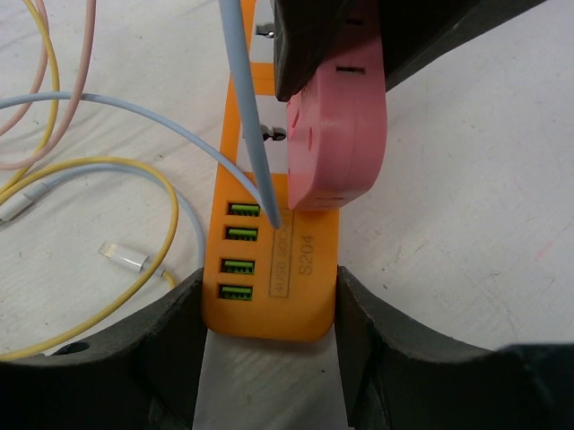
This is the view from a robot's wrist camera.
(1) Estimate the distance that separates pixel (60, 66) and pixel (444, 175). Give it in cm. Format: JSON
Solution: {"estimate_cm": 23.3}
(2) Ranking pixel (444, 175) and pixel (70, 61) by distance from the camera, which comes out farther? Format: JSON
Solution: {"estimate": "pixel (70, 61)"}
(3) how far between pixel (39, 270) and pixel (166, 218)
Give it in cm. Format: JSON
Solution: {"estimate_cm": 6.1}
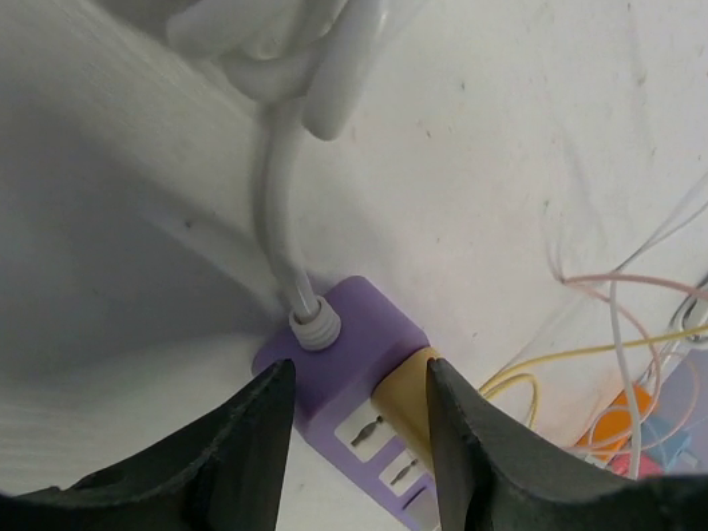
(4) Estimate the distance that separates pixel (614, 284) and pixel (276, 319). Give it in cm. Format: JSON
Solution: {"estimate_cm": 26.2}
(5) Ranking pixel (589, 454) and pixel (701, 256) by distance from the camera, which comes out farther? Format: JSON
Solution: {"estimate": "pixel (589, 454)"}
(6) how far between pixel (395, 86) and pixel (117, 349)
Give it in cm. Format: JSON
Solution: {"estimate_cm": 10.0}
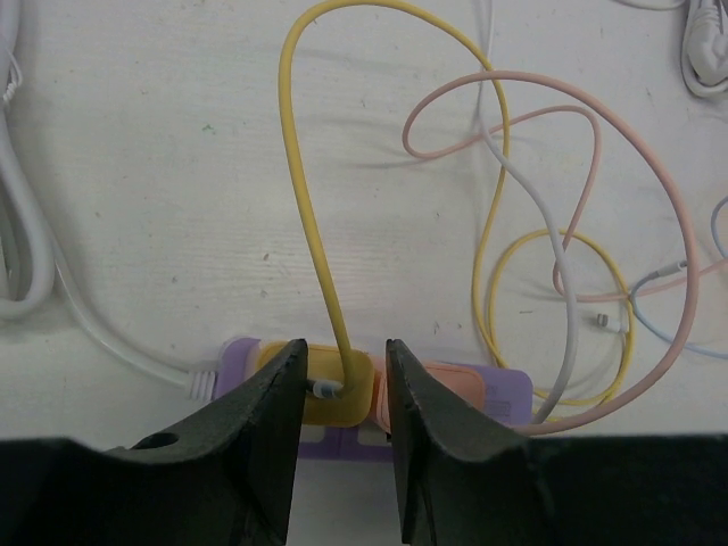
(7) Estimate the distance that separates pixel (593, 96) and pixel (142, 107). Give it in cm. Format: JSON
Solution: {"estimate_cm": 28.6}
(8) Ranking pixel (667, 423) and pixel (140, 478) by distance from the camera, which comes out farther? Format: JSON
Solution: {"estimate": "pixel (667, 423)"}
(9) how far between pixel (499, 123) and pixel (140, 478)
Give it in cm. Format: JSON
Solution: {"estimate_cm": 28.2}
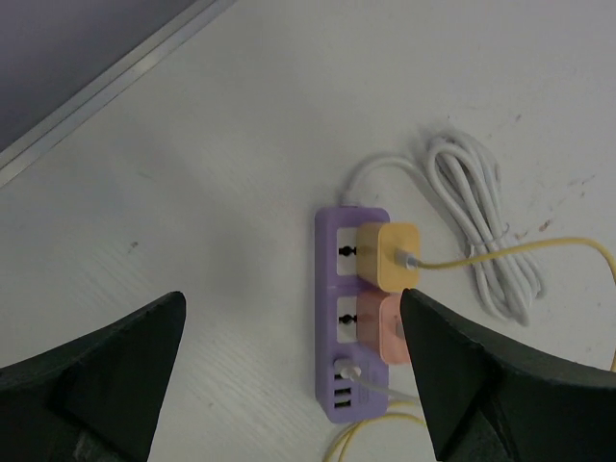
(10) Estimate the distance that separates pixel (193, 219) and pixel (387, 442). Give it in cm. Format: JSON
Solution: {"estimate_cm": 24.3}
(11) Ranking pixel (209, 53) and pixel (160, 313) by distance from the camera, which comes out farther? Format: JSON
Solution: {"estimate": "pixel (209, 53)"}
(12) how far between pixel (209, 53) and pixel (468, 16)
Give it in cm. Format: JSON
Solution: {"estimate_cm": 21.8}
